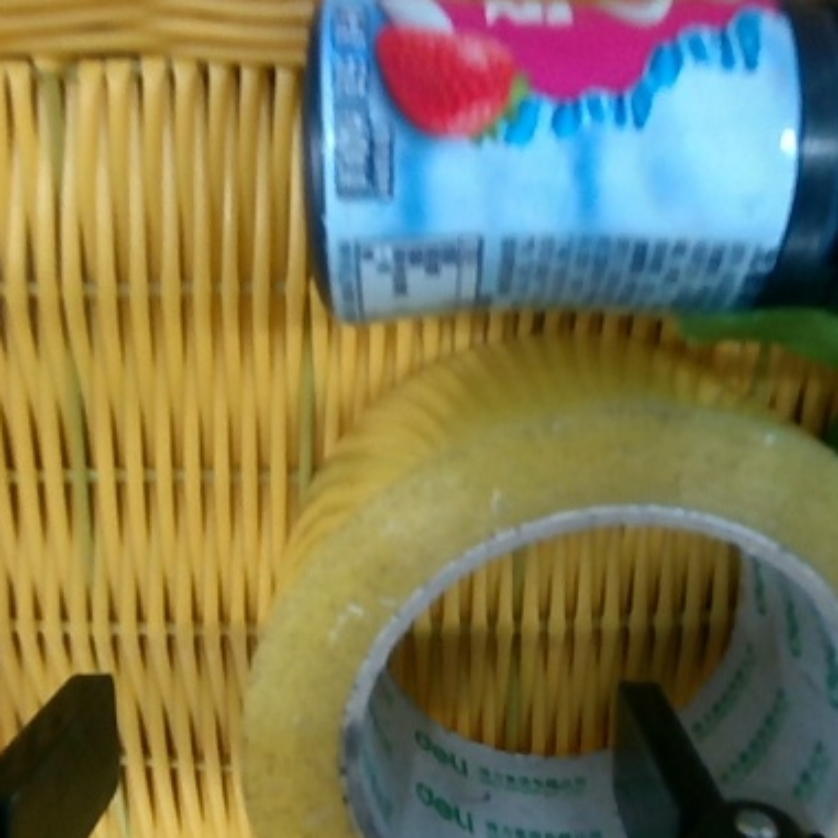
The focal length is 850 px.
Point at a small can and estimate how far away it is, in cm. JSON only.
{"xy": [601, 144], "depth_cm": 10.9}
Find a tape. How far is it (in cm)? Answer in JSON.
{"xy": [601, 588], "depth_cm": 17.8}
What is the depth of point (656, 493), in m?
0.119
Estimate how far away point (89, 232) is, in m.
0.158
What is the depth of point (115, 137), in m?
0.153
